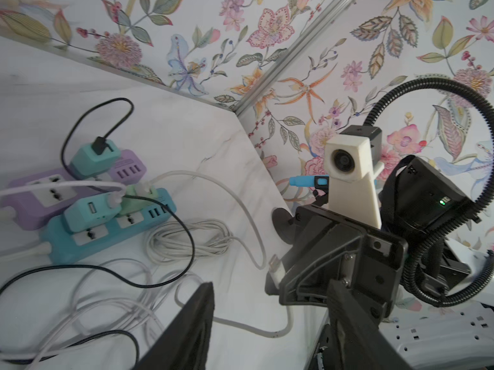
- how wide the plug located at (x=92, y=211) is?
A) 0.032 m
B) 0.064 m
- A)
- Can you tell how far the blue power strip located at (x=77, y=246) is from the camera?
A) 0.247 m
B) 0.440 m
- A)
